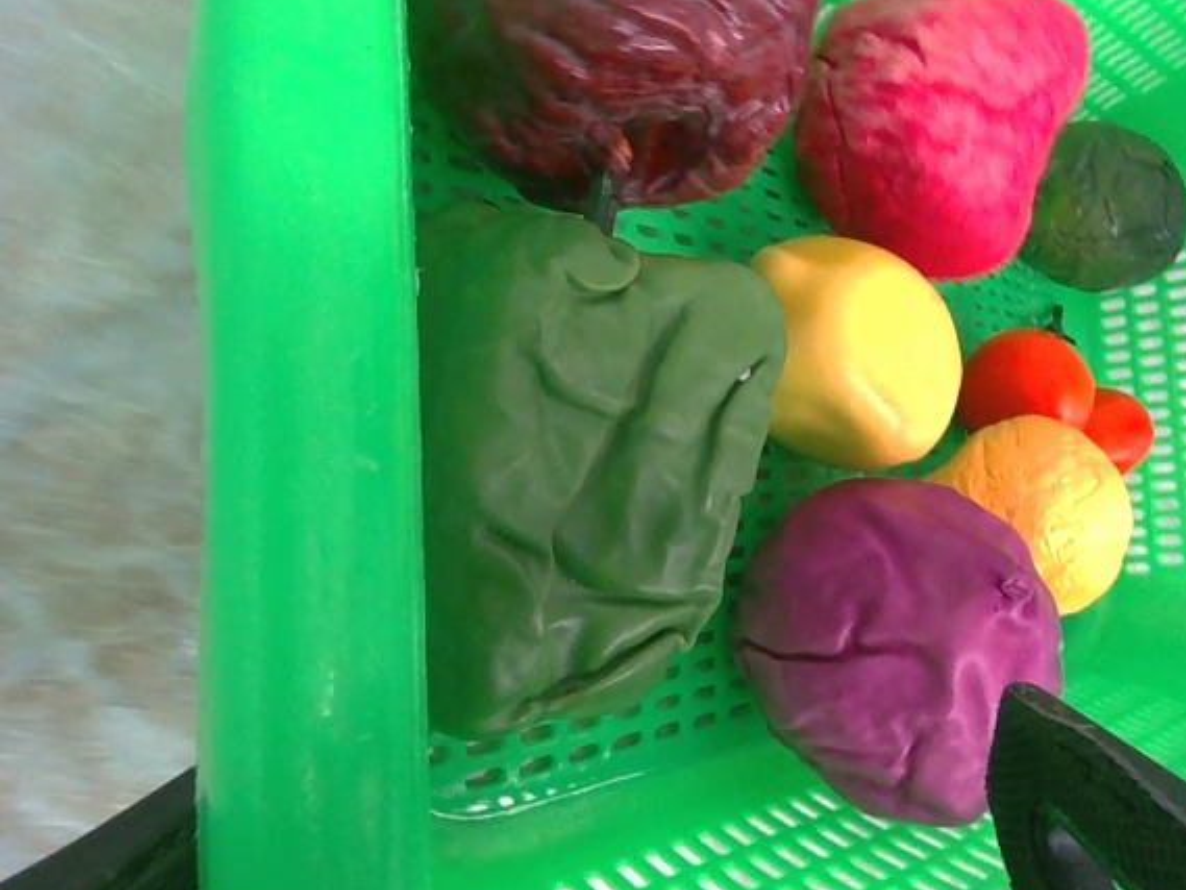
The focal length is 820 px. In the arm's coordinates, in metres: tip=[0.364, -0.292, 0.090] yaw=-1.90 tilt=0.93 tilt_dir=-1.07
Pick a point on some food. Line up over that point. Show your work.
Food: pixel (897, 603)
Going straight down, the gripper lands at: (540, 704)
Error right in the picture ≈ 0.081 m
Error up in the picture ≈ 0.013 m
Picture right, in the arm's axes = (cos(yaw), sin(yaw)) = (cos(-1.90), sin(-1.90)) = (-0.323, -0.946)
Picture up, in the arm's axes = (-sin(yaw), cos(yaw)) = (0.946, -0.323)
Move = error right × picture right + error up × picture up = 0.081 × (-0.323, -0.946) + 0.013 × (0.946, -0.323) = (-0.014, -0.081) m
Target = tip + move = (0.364, -0.292) + (-0.014, -0.081) = (0.350, -0.373) m
Distance to move = √((-0.014)² + (-0.081)²) = 0.082 m
Lined up before the move (within 0.02 m)? 0.082 ≥ 0.02, so no
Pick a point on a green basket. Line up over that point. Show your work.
Green basket: pixel (659, 822)
Going straight down, the gripper lands at: (540, 704)
Error right in the picture ≈ 0.052 m
Error up in the picture ≈ -0.032 m
Picture right, in the arm's axes = (cos(yaw), sin(yaw)) = (cos(-1.90), sin(-1.90)) = (-0.323, -0.946)
Picture up, in the arm's axes = (-sin(yaw), cos(yaw)) = (0.946, -0.323)
Move = error right × picture right + error up × picture up = 0.052 × (-0.323, -0.946) + (-0.032) × (0.946, -0.323) = (-0.047, -0.039) m
Target = tip + move = (0.364, -0.292) + (-0.047, -0.039) = (0.317, -0.331) m
Distance to move = √((-0.047)² + (-0.039)²) = 0.061 m
Lined up before the move (within 0.02 m)? 0.061 ≥ 0.02, so no
